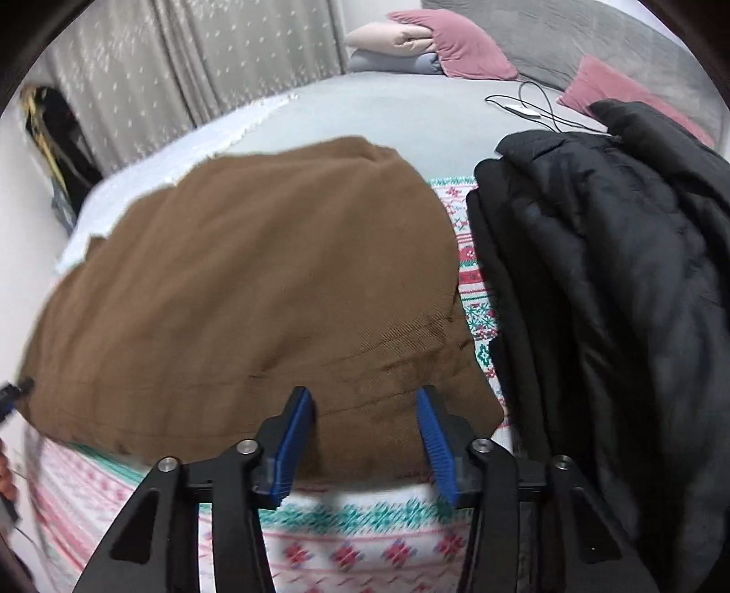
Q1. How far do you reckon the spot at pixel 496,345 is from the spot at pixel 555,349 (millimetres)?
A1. 49

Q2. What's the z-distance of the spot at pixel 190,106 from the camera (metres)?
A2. 1.268

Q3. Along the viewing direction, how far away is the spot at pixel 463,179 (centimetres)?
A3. 29.6

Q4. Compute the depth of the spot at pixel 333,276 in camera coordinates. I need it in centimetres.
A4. 16.9

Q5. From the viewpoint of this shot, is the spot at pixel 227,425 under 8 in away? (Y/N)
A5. Y.

